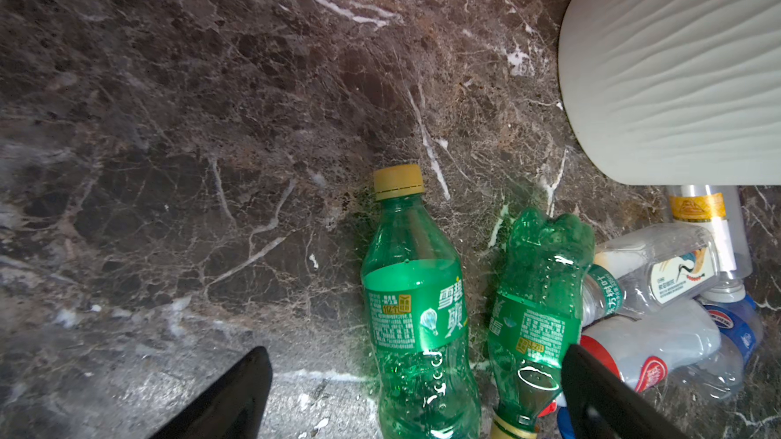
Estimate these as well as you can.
Q1. A speaker who always confuses left and right asks for 'the right one' of the green bottle located at 429,405 and the blue label located at 734,328 in this picture. Which do they actually want, the blue label located at 734,328 or the green bottle located at 429,405?
A1. The green bottle.

Q2. Which should a helper touch first if told to work through the objects from right to left in this photo, the blue label located at 734,328 or the green bottle located at 429,405?
A2. The blue label.

Q3. In the camera's view, shifting the gripper which way, right or left, would widen the sideways gap to the yellow label located at 702,207?
A3. Left.

Q4. Suppose someone insists the green bottle located at 429,405 is not farther from the camera than the blue label located at 734,328. Are they wrong or right?
A4. Right.

